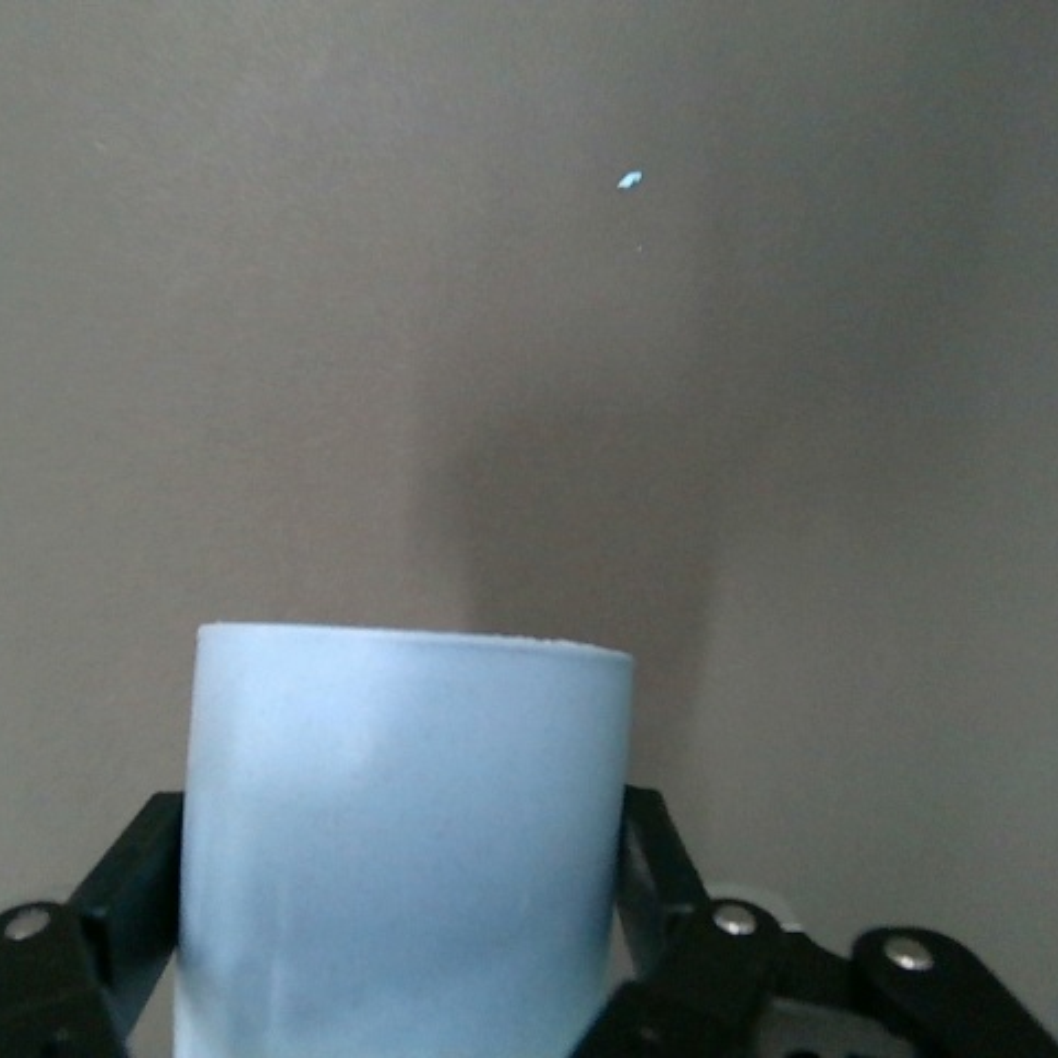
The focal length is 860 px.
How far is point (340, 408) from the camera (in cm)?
26.7
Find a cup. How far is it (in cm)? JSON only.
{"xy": [402, 805], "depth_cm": 10.9}
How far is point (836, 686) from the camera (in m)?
0.26
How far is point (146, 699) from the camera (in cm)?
27.2
